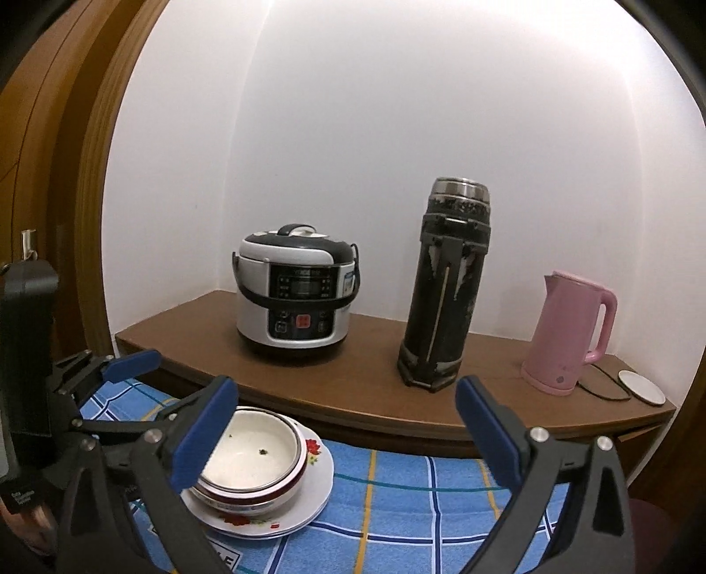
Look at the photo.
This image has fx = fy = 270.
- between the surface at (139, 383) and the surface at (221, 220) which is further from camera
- the surface at (221, 220)
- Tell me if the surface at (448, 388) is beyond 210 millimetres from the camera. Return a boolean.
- true
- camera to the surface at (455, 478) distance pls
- Somewhere near 278 millimetres.
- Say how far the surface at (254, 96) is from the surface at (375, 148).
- They're about 416 millimetres apart.
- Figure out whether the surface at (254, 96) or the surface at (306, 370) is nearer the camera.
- The surface at (306, 370) is nearer the lens.
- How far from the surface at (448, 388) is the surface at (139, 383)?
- 539 millimetres
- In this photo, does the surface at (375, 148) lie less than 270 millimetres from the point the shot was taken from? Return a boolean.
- false
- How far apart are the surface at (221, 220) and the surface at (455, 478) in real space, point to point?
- approx 831 millimetres
